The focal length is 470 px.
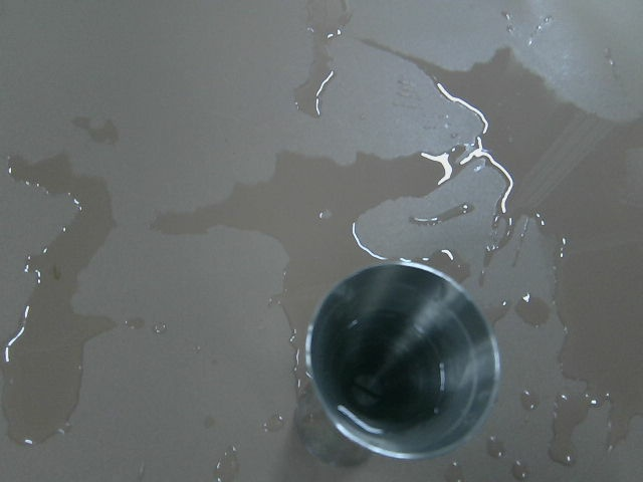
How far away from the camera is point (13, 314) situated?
221 millimetres

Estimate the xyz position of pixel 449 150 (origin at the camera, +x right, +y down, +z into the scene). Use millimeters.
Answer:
(79, -58, 289)

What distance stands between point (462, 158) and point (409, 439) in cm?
21.0

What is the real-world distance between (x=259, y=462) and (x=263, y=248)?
10.3cm

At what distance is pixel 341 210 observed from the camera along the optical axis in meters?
0.263

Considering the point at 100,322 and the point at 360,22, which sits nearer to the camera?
the point at 100,322

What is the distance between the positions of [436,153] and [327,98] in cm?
7.8

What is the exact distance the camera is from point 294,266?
245 millimetres

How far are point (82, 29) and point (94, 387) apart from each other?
234 millimetres

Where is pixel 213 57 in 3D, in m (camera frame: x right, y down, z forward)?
(-0.071, -0.122, 0.306)

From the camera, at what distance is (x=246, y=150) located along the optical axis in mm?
276

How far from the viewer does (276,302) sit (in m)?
0.235

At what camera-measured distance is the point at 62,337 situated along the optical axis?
0.715ft

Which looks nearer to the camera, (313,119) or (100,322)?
(100,322)

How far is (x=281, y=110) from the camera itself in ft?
0.956

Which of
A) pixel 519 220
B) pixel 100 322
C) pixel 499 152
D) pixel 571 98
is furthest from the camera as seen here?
pixel 571 98

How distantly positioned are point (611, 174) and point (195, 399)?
0.909 feet

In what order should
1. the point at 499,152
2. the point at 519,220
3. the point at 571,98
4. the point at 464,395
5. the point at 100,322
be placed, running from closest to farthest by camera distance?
the point at 464,395 < the point at 100,322 < the point at 519,220 < the point at 499,152 < the point at 571,98

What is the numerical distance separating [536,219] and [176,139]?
8.49 inches

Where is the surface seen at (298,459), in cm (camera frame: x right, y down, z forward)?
(-1.0, 9.4, 20.4)

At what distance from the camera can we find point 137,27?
31.2 centimetres

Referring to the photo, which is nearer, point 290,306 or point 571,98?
point 290,306

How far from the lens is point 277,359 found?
0.223 meters
